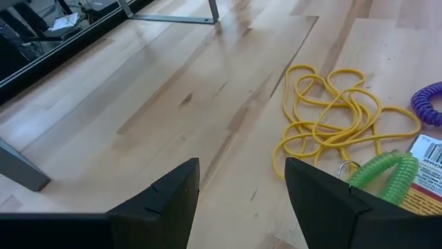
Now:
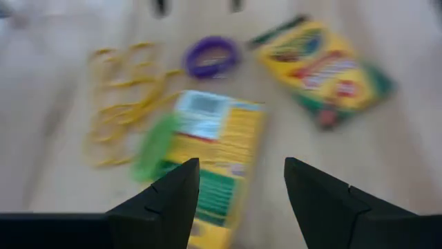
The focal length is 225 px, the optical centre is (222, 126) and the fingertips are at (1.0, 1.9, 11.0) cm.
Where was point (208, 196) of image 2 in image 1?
out of view
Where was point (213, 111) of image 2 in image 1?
out of view
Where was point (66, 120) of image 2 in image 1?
[256, 120]
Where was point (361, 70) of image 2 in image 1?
out of view
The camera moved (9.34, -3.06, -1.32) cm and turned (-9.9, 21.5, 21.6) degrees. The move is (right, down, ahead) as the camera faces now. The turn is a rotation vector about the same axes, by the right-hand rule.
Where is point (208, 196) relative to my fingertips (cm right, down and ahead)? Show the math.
Match in image 1: out of view, so can't triangulate
Depth by eye ≈ 15.6 cm
Right of the camera = (x − centre x) × depth / focal length = (208 − 222) × 15.6 / 225 = -1.0 cm
Down from the camera = (y − centre y) × depth / focal length = (196 − 126) × 15.6 / 225 = 4.9 cm
Offset = (right, down, depth) − fingertips = (-1.0, 4.9, 15.6) − (1.0, 1.9, 11.0) = (-2.0, 3.0, 4.6) cm
Between the fingers? no
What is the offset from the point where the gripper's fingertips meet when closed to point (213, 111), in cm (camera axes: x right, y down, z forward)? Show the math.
Match in image 1: out of view, so can't triangulate
Depth by eye ≈ 18.4 cm
Right of the camera = (x − centre x) × depth / focal length = (213 − 222) × 18.4 / 225 = -0.7 cm
Down from the camera = (y − centre y) × depth / focal length = (111 − 126) × 18.4 / 225 = -1.2 cm
Offset = (right, down, depth) − fingertips = (-0.7, -1.2, 18.4) − (1.0, 1.9, 11.0) = (-1.7, -3.1, 7.4) cm
Between the fingers? no
